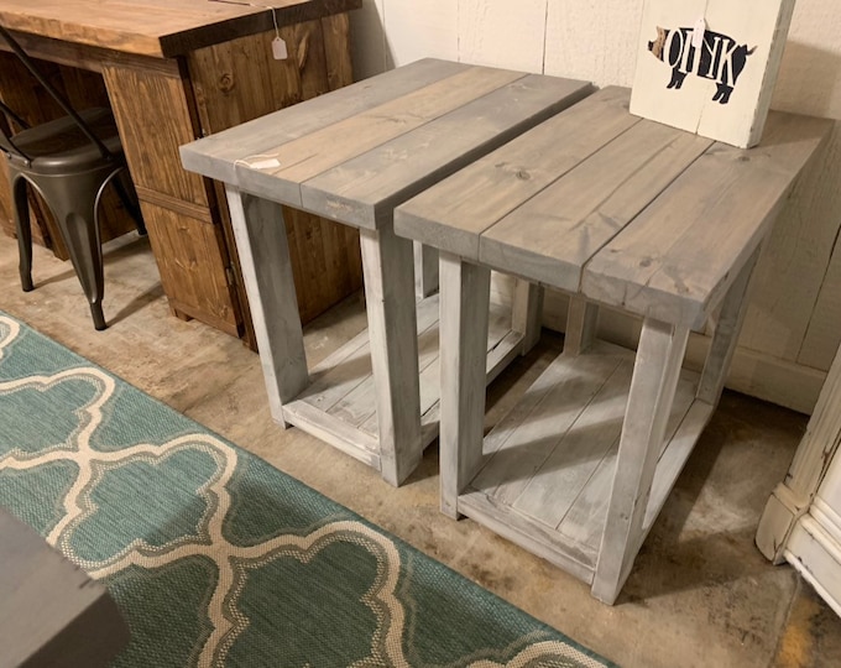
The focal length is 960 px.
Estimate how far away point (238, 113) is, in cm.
196.1
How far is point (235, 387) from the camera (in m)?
2.135
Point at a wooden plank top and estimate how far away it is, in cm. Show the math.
Pixel: (617, 207)
Opposite edges: (395, 222), (784, 196)
Size in pixels = √((784 − 395)² + (222 − 196)²) = 390 px
True size ≈ 57.9 cm
Distance = focal length × true size / size in pixels = 960 × 57.9 / 390 = 142.5 cm
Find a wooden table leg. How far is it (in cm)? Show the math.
Pixel: (640, 452)
Opposite edges: (607, 603), (667, 323)
Size in pixels = √((667 − 607)² + (603 − 323)²) = 286 px
True size ≈ 42.5 cm
Distance = focal length × true size / size in pixels = 960 × 42.5 / 286 = 142.7 cm
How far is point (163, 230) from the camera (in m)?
2.179
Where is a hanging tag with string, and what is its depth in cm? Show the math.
Pixel: (278, 42)
Opposite edges: (272, 8), (281, 59)
Size in pixels = √((281 − 272)² + (59 − 8)²) = 52 px
True size ≈ 10.9 cm
Distance = focal length × true size / size in pixels = 960 × 10.9 / 52 = 201.2 cm
